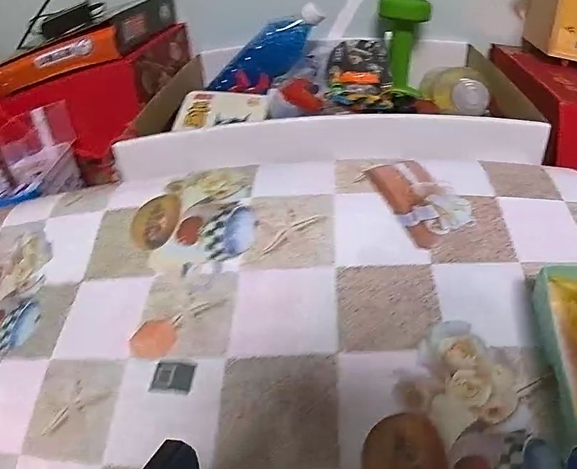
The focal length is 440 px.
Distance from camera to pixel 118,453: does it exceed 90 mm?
Yes.
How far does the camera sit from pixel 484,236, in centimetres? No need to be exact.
28 cm or so.
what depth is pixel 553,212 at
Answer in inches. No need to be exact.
I'd estimate 11 in.
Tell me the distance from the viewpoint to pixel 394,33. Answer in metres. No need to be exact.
0.55 m, roughly.
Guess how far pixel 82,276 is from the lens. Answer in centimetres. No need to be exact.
30 cm.
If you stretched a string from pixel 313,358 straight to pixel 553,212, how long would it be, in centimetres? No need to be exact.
The distance is about 21 cm.
